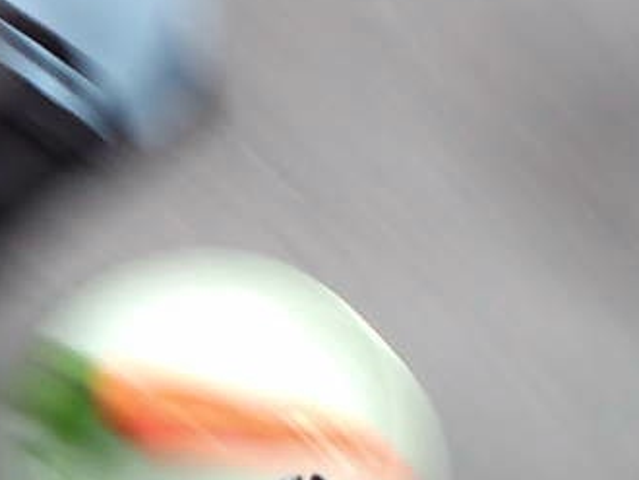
What's the camera depth reading for the surface at x=272, y=248?
Options: 145.3 cm | 53.9 cm | 88.5 cm | 238.5 cm
53.9 cm
Does the surface at x=24, y=285 lie beyond 35 cm of the camera?
Options: No | Yes
Yes
How far away from the viewer does the surface at x=456, y=124 sit?
Options: 104.5 cm | 59.4 cm
59.4 cm
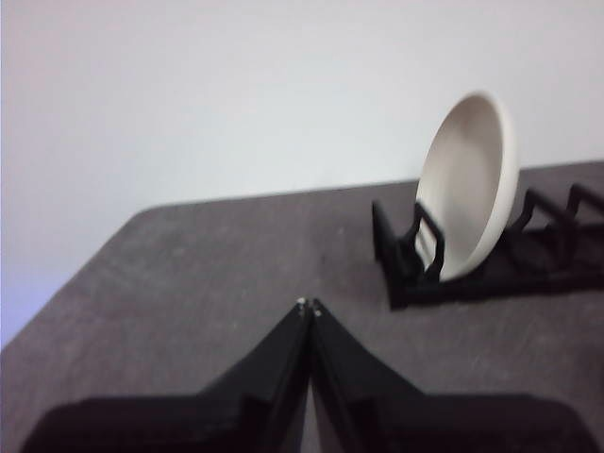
What's the camera depth reading for the surface at x=57, y=186?
Options: 24.7 cm | 54.0 cm | 79.7 cm | 36.5 cm
79.7 cm
Does the surface at x=73, y=303 lie beyond 30 cm of the camera?
Options: No | Yes
Yes
How far away from the viewer does the surface at x=135, y=320 sit?
Options: 178.3 cm | 24.7 cm | 47.7 cm | 92.3 cm
47.7 cm
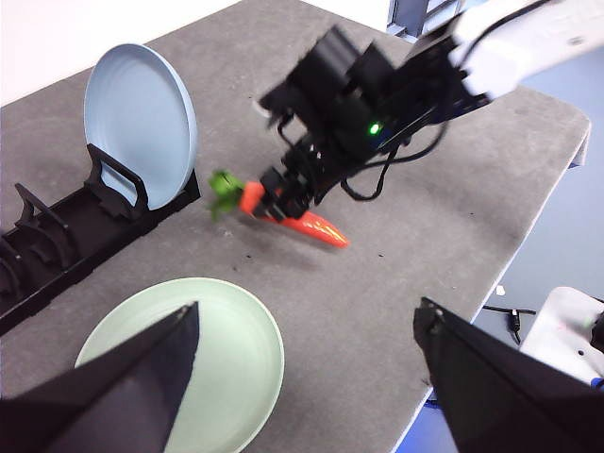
What's the camera depth reading for the surface at x=211, y=125?
Options: 69.3 cm | 45.0 cm | 29.2 cm
69.3 cm
Does the surface at x=533, y=331 lie beyond 80 cm of the camera?
Options: No | Yes
No
How far away from the viewer does the surface at x=563, y=143 sit?
Options: 37.4 cm | 126.2 cm | 68.7 cm
68.7 cm
